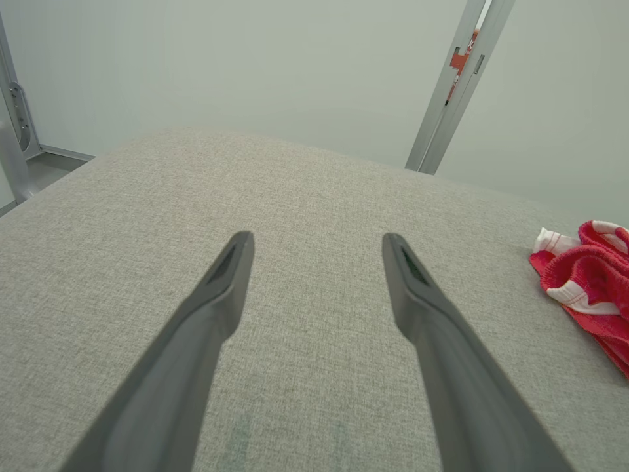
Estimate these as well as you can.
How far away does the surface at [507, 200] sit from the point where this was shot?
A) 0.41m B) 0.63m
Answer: A
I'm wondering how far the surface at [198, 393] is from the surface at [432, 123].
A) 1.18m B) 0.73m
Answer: B
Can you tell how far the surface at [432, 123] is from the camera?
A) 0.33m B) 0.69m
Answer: B
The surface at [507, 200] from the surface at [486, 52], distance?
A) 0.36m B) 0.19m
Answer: A
